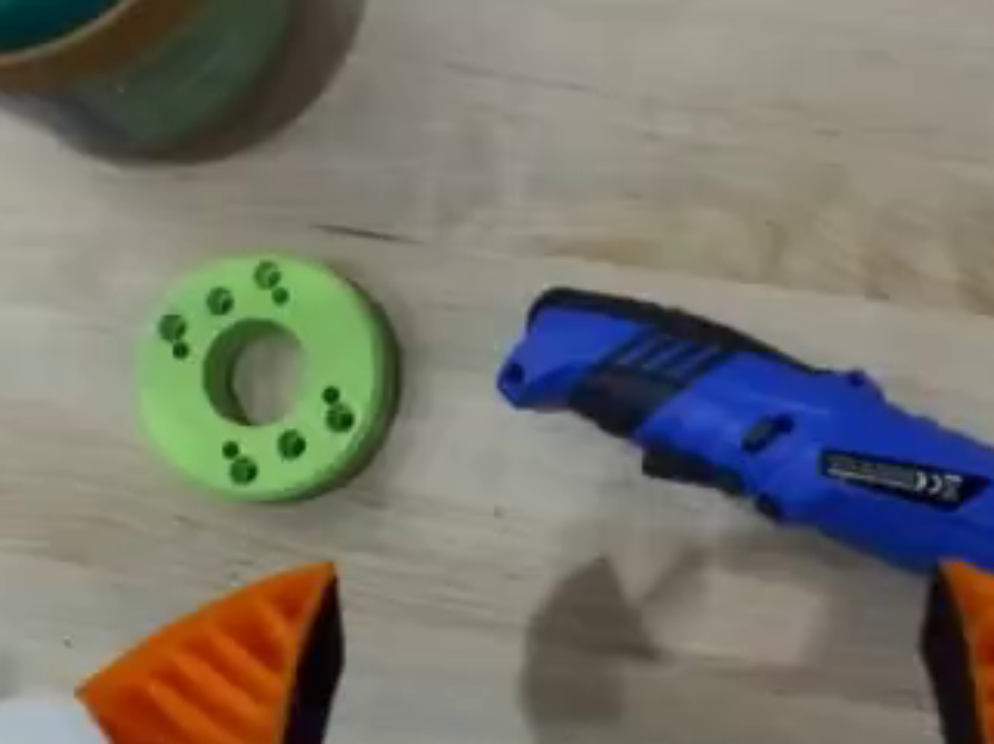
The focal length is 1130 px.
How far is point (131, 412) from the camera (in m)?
0.41
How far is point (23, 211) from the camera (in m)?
0.42
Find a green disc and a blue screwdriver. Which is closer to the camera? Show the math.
Green disc: at (288, 458), depth ≈ 39.1 cm
Blue screwdriver: at (782, 430), depth ≈ 31.9 cm
Depths: 31.9 < 39.1
Answer: blue screwdriver
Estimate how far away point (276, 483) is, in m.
0.39
